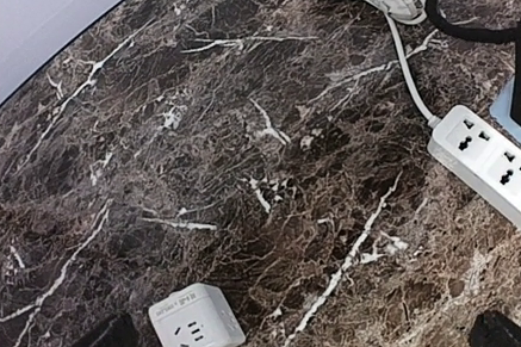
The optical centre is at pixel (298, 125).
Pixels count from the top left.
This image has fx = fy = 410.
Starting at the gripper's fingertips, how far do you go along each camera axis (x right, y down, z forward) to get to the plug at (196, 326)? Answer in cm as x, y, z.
-8.3, 10.4, 19.6
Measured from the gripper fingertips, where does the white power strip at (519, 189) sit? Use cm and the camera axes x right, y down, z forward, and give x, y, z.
19.1, 0.2, 22.9
